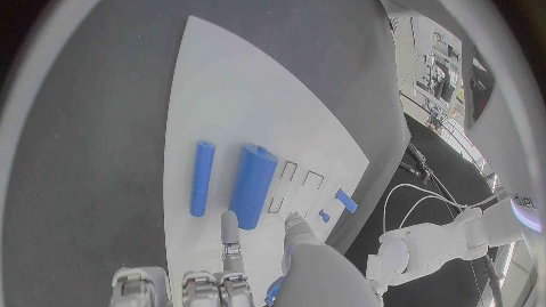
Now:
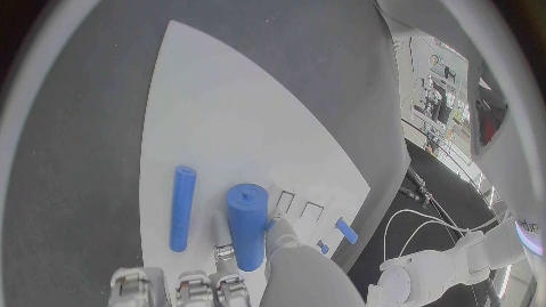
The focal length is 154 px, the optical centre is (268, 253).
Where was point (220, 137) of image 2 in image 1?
[234, 115]
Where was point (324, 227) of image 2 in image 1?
[325, 196]
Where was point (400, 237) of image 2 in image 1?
[400, 210]
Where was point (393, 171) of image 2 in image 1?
[393, 146]
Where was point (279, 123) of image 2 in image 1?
[284, 102]
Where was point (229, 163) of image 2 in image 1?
[242, 137]
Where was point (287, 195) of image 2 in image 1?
[291, 165]
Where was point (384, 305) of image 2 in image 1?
[383, 274]
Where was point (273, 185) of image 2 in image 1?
[279, 155]
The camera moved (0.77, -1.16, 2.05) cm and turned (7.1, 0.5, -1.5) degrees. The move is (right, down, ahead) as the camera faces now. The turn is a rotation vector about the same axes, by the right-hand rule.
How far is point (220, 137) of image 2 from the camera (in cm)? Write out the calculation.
Match in image 1: (234, 115)
Lens distortion: too large to triangulate
Depth ~ 9.4 cm
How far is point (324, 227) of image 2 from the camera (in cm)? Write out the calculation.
Match in image 1: (325, 196)
Lens distortion: too large to triangulate
Depth ~ 25.6 cm
